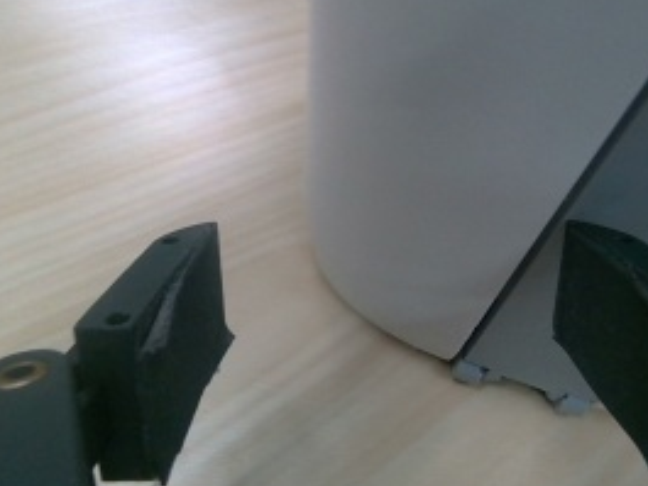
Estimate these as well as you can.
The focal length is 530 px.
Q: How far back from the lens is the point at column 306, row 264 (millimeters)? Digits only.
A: 180
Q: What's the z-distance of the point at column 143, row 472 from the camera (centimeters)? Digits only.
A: 7.2
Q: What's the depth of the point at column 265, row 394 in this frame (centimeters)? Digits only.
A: 15.4
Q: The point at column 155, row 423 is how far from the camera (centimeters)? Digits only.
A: 7.4
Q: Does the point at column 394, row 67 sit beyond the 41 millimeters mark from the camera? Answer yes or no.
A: Yes
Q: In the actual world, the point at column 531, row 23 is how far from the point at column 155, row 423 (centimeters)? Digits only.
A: 7.8
